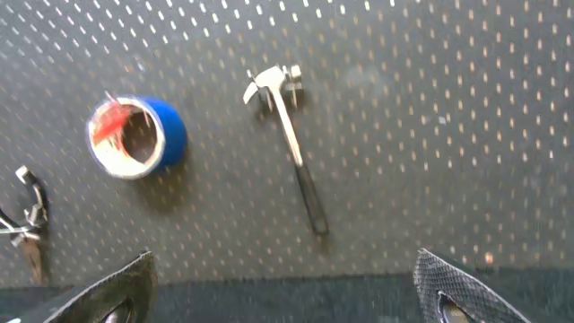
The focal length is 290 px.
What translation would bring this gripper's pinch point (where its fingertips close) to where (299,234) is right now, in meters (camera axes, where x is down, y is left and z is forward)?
(0.057, -0.017, 0.266)

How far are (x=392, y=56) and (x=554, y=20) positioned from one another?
158mm

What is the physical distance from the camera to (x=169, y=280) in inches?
15.96

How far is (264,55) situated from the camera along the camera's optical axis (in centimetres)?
33.0

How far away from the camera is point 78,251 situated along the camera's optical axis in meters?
0.415

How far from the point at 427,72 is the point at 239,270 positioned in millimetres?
329

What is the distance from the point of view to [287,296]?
35.0 centimetres

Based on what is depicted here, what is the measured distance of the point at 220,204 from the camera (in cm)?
37.1

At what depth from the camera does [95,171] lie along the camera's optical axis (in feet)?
1.266

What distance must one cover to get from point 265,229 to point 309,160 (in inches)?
4.14

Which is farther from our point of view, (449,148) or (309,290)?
(309,290)

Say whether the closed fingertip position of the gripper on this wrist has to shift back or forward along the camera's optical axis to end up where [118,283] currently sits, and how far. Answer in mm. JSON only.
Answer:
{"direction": "back", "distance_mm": 24}

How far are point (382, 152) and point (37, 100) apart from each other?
442 mm

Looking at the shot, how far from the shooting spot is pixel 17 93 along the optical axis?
0.381 meters

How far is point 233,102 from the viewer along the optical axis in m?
0.344

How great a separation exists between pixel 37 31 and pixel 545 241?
0.656m

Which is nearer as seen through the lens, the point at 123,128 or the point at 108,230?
the point at 123,128

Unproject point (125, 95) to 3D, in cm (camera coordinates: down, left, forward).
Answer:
(-8.5, 19.9, 36.3)

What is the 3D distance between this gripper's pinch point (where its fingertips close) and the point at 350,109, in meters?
0.258

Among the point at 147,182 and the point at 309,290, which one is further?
the point at 147,182

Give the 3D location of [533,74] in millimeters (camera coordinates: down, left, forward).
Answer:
(-94, -257, 302)

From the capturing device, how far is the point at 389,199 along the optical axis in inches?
13.51

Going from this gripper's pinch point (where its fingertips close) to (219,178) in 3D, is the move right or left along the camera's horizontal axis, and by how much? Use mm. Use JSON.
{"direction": "left", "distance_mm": 82}

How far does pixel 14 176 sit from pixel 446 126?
22.01 inches

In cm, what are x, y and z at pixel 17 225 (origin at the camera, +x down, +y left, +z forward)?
(8.6, 37.5, 40.8)
